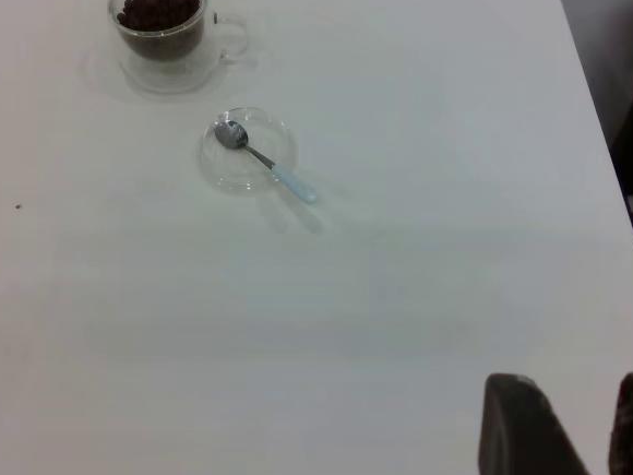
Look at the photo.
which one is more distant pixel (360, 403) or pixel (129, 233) Pixel (129, 233).
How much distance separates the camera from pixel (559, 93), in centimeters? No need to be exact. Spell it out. Sixty-two centimetres.
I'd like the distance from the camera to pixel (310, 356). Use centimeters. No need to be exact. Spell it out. Forty-nine centimetres.
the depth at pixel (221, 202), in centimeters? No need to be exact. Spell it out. Fifty-six centimetres.
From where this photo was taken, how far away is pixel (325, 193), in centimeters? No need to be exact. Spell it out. Fifty-six centimetres.
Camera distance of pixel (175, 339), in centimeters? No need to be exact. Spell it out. Forty-nine centimetres.
